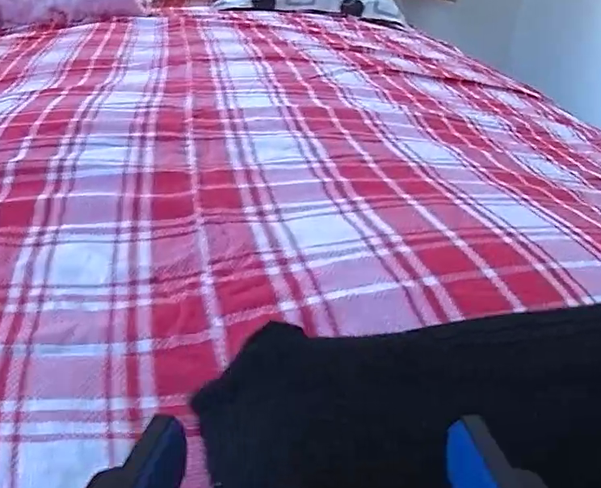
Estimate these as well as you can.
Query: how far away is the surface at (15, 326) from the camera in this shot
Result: 24.7 cm.
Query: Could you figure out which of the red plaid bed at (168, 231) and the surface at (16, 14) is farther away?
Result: The surface at (16, 14).
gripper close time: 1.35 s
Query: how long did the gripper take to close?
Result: the gripper took 1.35 s to close.
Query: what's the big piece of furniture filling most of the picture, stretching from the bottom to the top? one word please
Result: bed
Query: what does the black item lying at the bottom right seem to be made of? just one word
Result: fabric
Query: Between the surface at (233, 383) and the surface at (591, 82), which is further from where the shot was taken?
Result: The surface at (591, 82).
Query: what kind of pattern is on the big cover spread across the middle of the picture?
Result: it has a plaid pattern in red, pink and white.
